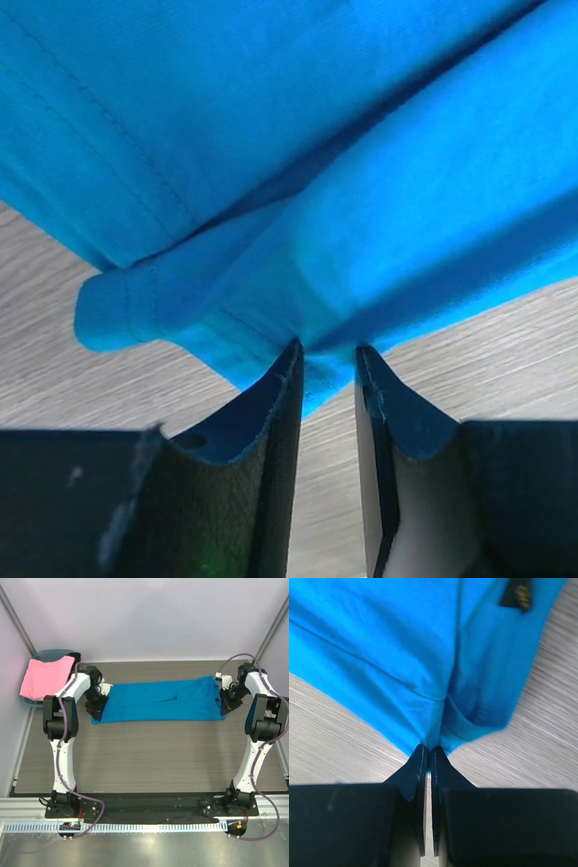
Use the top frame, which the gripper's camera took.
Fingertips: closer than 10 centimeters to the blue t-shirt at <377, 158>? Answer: Yes.
